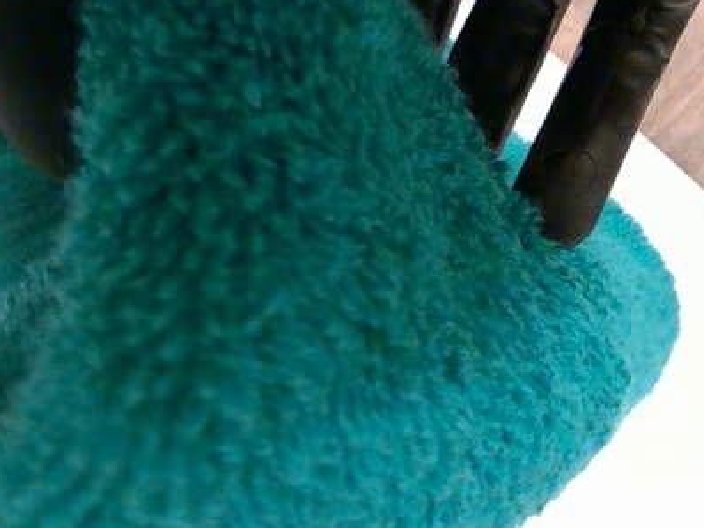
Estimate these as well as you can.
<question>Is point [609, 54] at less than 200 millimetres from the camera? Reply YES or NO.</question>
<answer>YES.</answer>
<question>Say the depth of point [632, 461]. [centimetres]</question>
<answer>Roughly 20.1 centimetres.</answer>
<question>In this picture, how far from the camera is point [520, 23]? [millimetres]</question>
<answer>Roughly 125 millimetres.</answer>
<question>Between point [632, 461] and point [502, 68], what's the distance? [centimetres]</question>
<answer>Roughly 12.9 centimetres.</answer>
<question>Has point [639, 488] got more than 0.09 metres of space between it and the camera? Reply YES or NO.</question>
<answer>YES.</answer>
